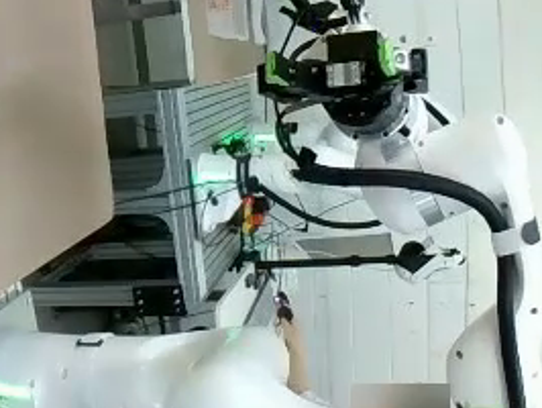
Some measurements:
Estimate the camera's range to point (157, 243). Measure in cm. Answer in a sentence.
The depth of point (157, 243) is 258.4 centimetres.
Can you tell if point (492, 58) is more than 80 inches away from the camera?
Yep
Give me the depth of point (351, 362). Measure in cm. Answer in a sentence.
Seen from the camera, point (351, 362) lies at a depth of 387.5 centimetres.
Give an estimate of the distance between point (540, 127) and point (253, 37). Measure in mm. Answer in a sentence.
Taking depth into account, point (540, 127) and point (253, 37) are 1721 millimetres apart.
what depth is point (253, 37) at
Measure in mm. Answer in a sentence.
Point (253, 37) lies at roughly 2496 millimetres from the camera.
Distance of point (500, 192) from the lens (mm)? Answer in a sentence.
From the lens, point (500, 192) is about 790 millimetres away.
